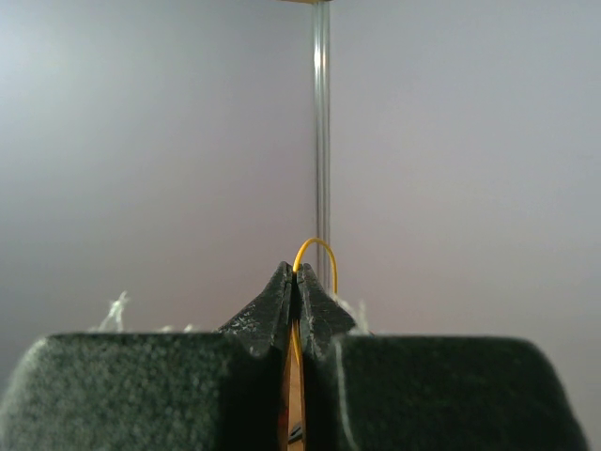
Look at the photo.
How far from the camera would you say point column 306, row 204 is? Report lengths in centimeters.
111.4 centimeters
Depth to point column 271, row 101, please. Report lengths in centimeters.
96.2 centimeters
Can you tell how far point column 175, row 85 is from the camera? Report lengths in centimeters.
82.1 centimeters
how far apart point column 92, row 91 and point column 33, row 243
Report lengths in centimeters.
33.4 centimeters
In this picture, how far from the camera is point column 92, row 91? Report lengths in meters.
0.736 meters
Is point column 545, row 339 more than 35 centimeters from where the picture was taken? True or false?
True
